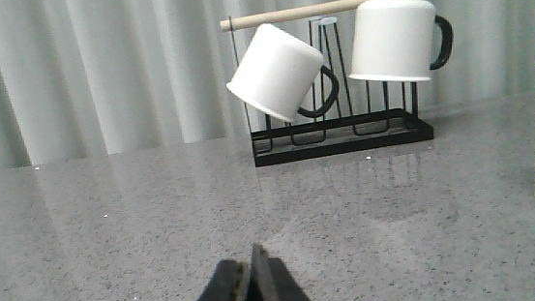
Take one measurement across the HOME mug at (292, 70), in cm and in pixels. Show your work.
True size ≈ 8.8 cm
Edges: (268, 115), (307, 44)
Size in pixels = √((307 − 268)² + (115 − 44)²) = 81 px
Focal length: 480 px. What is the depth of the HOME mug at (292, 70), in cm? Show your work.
Depth = focal length × true size ÷ size in pixels = 480 × 8.8 ÷ 81 = 52.1 cm
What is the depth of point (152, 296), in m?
0.360
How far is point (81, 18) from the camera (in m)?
0.716
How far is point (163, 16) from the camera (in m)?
0.715
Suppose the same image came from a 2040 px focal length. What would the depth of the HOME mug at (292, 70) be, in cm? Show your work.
Depth = focal length × true size ÷ size in pixels = 2040 × 8.8 ÷ 81 = 221.6 cm
